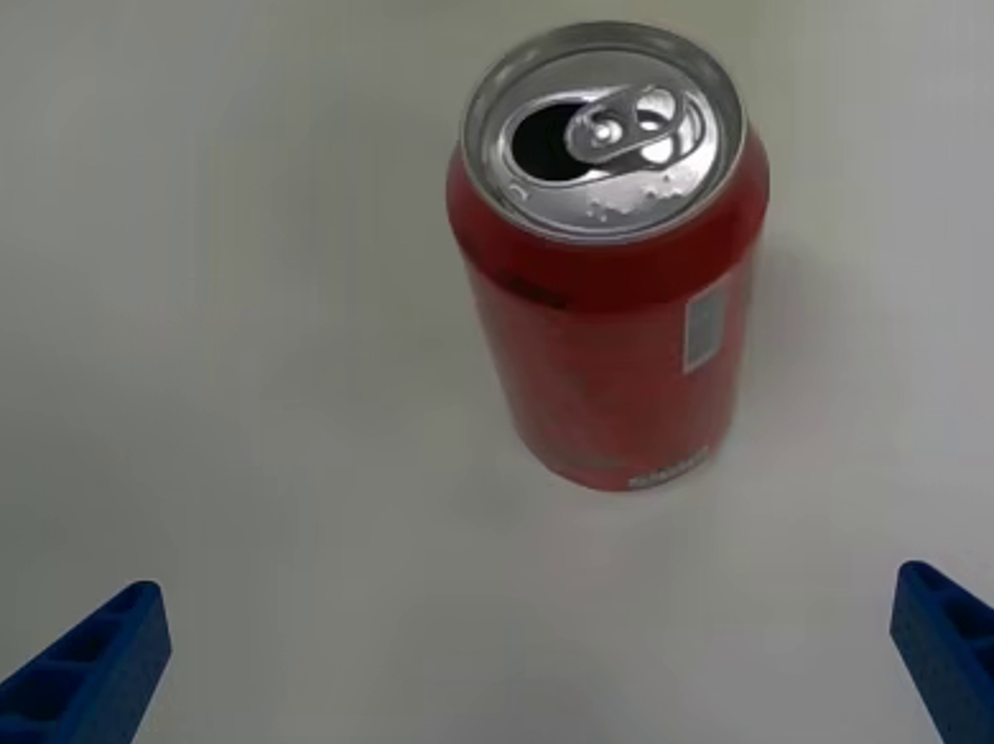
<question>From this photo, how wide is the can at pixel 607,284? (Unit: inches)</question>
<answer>Around 2.2 inches.</answer>
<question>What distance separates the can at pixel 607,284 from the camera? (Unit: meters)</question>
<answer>Around 0.182 meters.</answer>
